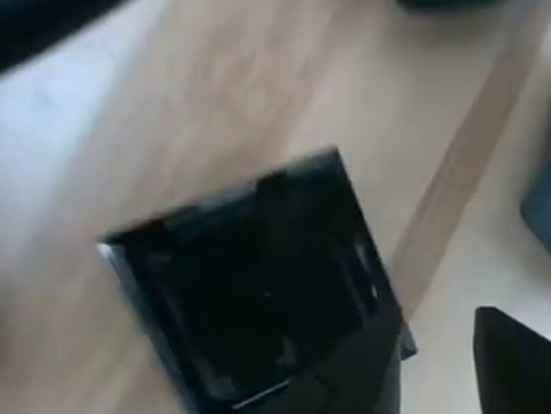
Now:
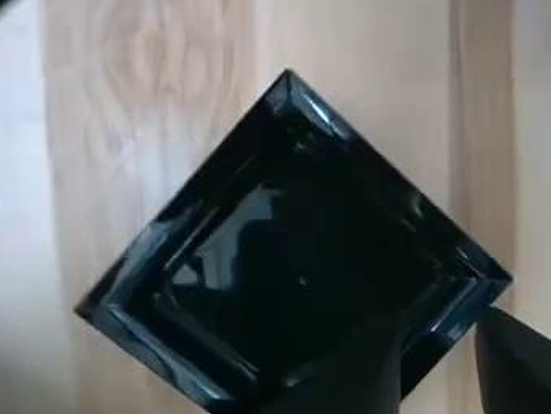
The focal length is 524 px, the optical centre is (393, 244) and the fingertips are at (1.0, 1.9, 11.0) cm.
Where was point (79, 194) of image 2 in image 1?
[106, 138]
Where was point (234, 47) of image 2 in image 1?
[291, 103]
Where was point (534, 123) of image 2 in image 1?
[450, 271]
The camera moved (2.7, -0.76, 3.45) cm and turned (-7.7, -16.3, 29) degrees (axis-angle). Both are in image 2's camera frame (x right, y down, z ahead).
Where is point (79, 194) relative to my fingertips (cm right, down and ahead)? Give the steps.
In image 1: (106, 138)
Lens distortion: small
With the camera's turn undone = (106, 138) rotated by (7.7, 16.3, -29) degrees = (240, 187)
Parallax in x = 240 - 79 = 161 px
Pixels from centre = 240 - 393 = -153 px
Depth = (focal length × move right - pixels from centre × move ahead) / parallax = (524 × 2.7 - (-153) × 3.45) / 161 = (1414.8 - (-527.85)) / 161 = 1942.65 / 161 = 12.1 cm
Right of the camera = (x - centre x) × depth / focal length = (79 - 393) × 12.1 / 524 = -7.3 cm
Down from the camera = (y - centre y) × depth / focal length = (194 - 244) × 12.1 / 524 = -1.2 cm
Offset = (right, down, depth) - fingertips = (-7.3, -1.2, 12.1) - (1.0, 1.9, 11.0) = (-8.3, -3.1, 1.1) cm
Would closing now pinch that exact spot? no
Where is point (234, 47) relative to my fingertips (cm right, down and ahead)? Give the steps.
In image 1: (291, 103)
Lens distortion: small
With the camera's turn undone = (291, 103) rotated by (7.7, 16.3, -29) degrees = (361, 65)
Parallax in x = 361 - 234 = 127 px
Pixels from centre = 361 - 393 = -32 px
Depth = (focal length × move right - pixels from centre × move ahead) / parallax = (524 × 2.7 - (-32) × 3.45) / 127 = (1414.8 - (-110.4)) / 127 = 1525.2 / 127 = 12.0 cm
Right of the camera = (x - centre x) × depth / focal length = (234 - 393) × 12.0 / 524 = -3.6 cm
Down from the camera = (y - centre y) × depth / focal length = (47 - 244) × 12.0 / 524 = -4.5 cm
Offset = (right, down, depth) - fingertips = (-3.6, -4.5, 12.0) - (1.0, 1.9, 11.0) = (-4.6, -6.4, 1.0) cm
Would closing now pinch that exact spot? no
